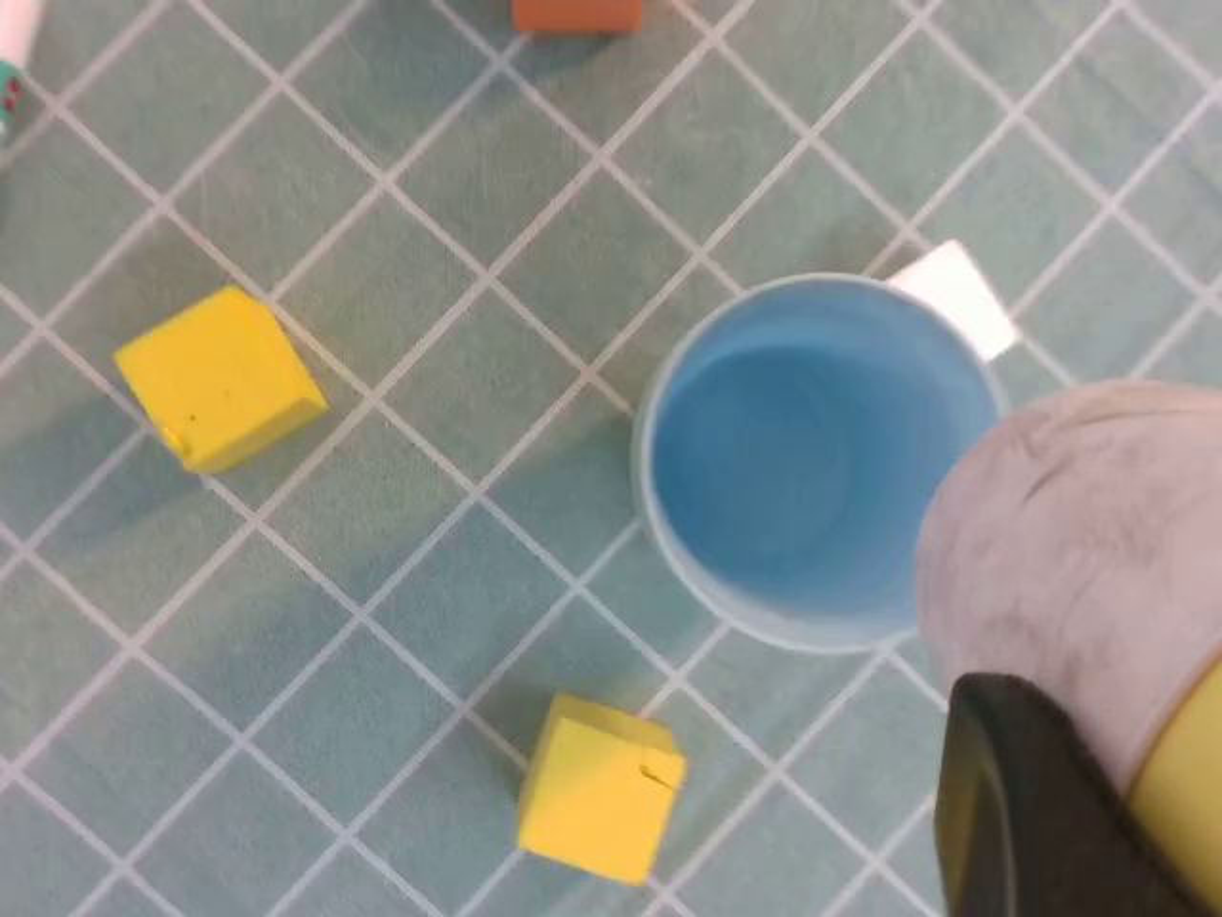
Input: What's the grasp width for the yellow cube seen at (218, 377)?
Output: roughly 3.8 centimetres
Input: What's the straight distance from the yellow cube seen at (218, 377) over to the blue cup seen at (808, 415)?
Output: roughly 15.9 centimetres
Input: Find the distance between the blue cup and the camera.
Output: roughly 32.9 centimetres
